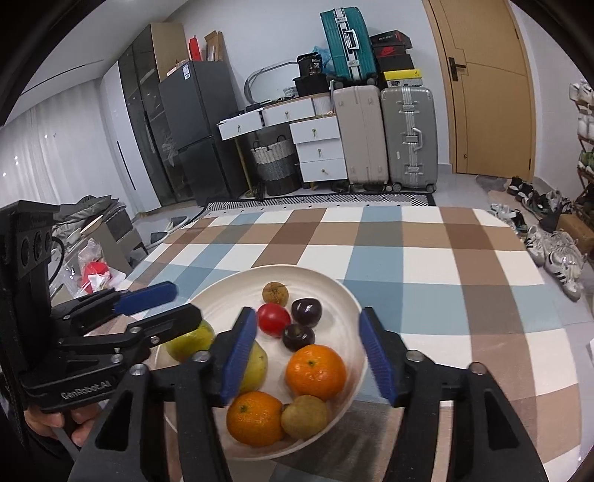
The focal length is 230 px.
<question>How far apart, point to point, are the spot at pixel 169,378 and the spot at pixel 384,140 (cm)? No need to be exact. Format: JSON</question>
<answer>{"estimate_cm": 181}</answer>
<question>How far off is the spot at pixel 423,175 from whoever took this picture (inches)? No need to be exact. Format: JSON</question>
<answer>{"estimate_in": 59}</answer>
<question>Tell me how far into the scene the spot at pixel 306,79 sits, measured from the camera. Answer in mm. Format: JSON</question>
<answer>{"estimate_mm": 1414}</answer>
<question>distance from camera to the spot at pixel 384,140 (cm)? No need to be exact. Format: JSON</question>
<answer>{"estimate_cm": 149}</answer>
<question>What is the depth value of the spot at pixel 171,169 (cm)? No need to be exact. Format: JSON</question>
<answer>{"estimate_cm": 237}</answer>
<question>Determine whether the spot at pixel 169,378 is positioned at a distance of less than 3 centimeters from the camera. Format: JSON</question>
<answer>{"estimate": false}</answer>
